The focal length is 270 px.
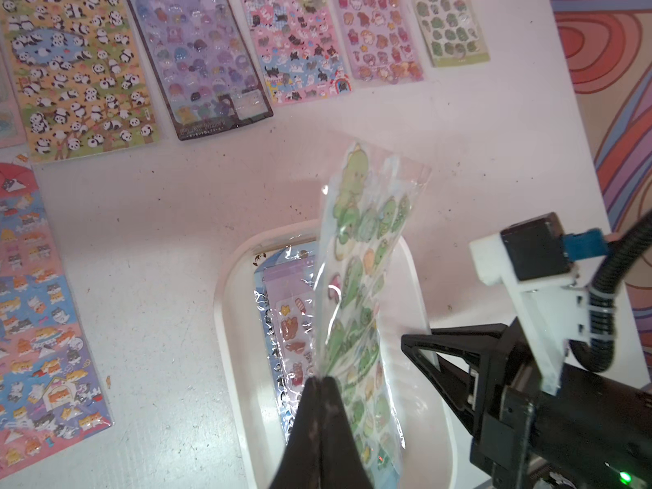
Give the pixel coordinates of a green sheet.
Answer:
(360,275)

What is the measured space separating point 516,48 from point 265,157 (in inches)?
15.73

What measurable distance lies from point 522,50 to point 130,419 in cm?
62.4

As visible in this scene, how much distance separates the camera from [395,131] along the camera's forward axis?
0.323m

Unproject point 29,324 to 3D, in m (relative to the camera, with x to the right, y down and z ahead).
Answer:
(-0.230, 0.058, 0.203)

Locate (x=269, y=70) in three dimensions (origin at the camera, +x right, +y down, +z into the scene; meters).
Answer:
(-0.060, -0.171, 0.282)

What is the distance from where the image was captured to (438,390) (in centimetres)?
23.3

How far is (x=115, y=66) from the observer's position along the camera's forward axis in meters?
0.237

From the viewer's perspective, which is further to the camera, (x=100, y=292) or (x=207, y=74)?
(x=207, y=74)

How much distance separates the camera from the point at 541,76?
410 millimetres

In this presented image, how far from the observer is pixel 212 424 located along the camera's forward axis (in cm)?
23.7

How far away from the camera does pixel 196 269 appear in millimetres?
244

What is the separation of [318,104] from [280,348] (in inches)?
9.41

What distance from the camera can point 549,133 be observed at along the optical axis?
1.321 ft

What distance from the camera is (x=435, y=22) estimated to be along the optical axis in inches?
14.09

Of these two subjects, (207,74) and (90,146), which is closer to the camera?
(90,146)

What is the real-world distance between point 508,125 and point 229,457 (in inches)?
19.17

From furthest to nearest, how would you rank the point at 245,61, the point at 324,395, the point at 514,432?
the point at 245,61, the point at 514,432, the point at 324,395
